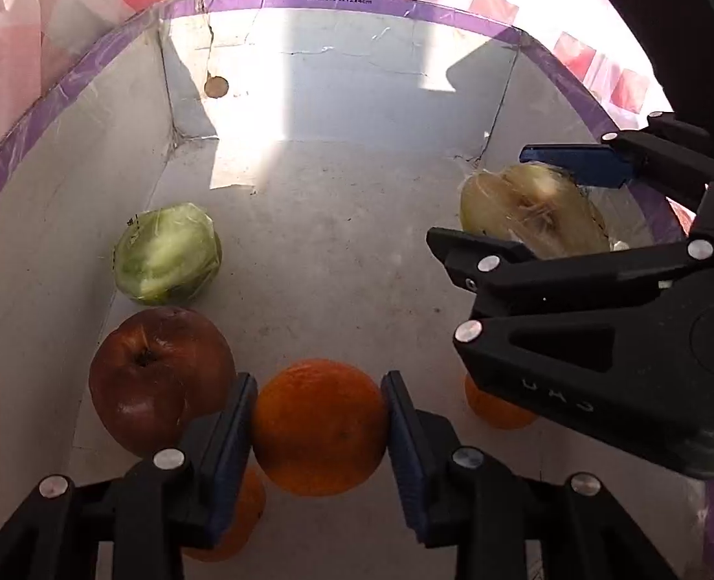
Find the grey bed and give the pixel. not in view
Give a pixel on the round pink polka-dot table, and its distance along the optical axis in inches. not in this picture
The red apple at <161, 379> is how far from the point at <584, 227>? 6.7 in
